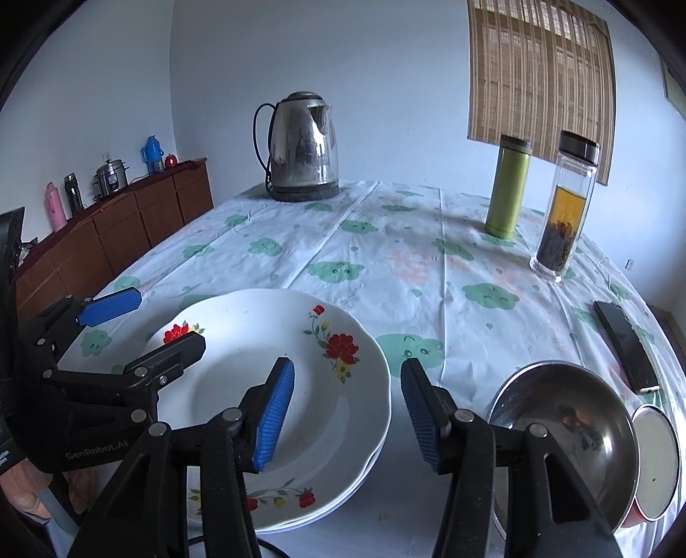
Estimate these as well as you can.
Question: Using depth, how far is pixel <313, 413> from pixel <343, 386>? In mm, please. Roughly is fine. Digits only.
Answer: 27

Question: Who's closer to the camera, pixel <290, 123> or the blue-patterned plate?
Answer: not found

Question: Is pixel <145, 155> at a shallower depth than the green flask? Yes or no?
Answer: no

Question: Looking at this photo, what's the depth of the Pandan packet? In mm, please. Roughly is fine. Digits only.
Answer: not in frame

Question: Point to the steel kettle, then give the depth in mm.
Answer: <302, 146>, 484 mm

